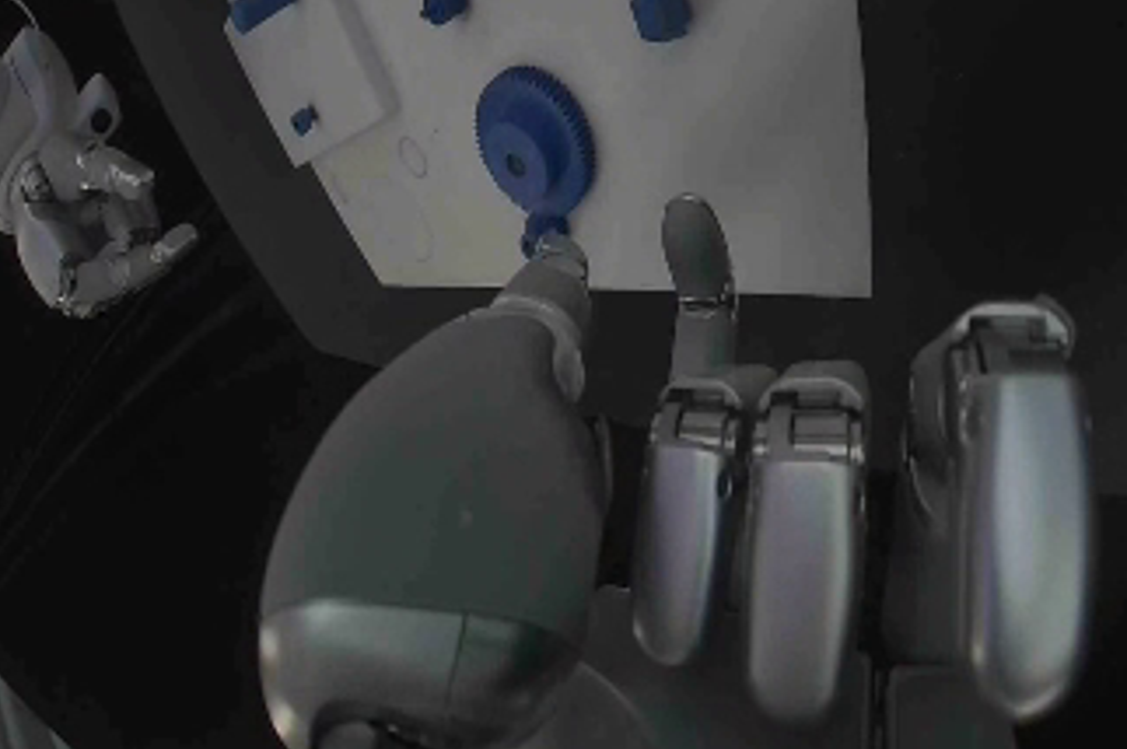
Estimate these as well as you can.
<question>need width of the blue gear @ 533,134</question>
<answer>0.062 meters</answer>
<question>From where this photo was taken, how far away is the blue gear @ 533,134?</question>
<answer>0.198 meters</answer>
